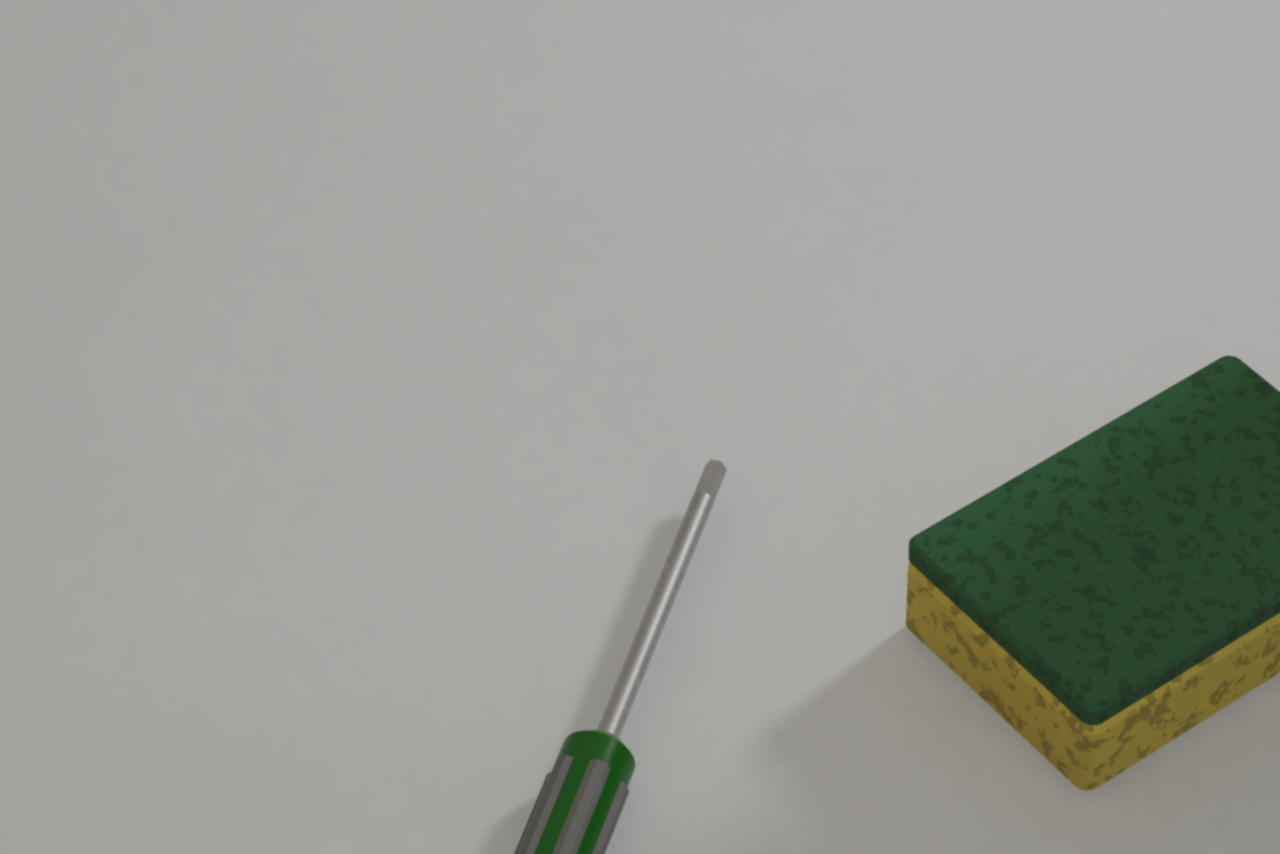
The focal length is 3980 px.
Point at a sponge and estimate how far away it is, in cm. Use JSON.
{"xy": [1118, 577], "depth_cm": 78.4}
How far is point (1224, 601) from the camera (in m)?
0.78
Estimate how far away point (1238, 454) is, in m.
0.81
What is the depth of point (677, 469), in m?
0.84
